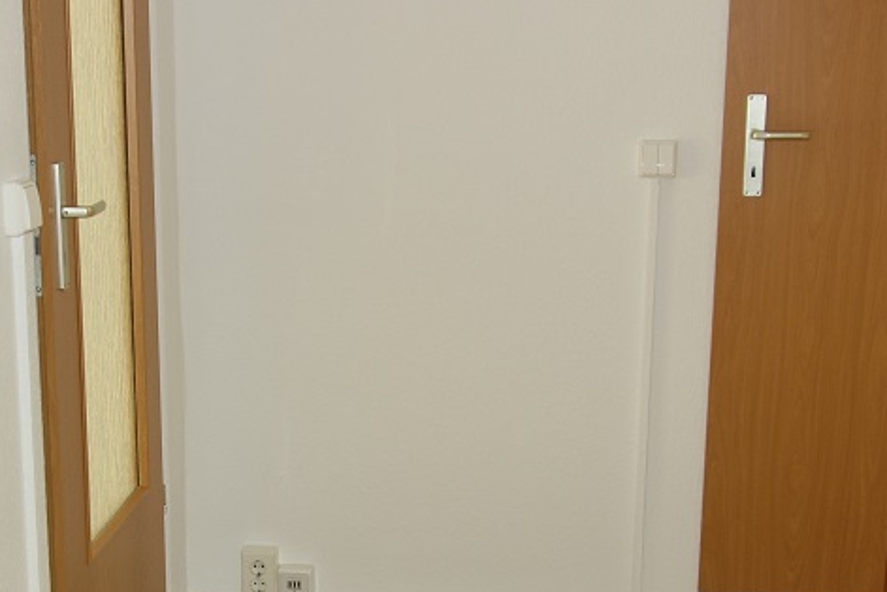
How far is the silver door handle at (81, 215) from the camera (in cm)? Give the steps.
Edges: (57, 163), (63, 289)
True size ≈ 21.9 cm
Size in pixels = √((63 − 57)² + (289 − 163)²) = 126 px
Focal length ≈ 1760 px
Distance from the camera = focal length × true size ÷ size in pixels = 1760 × 21.9 ÷ 126 = 305.9 cm
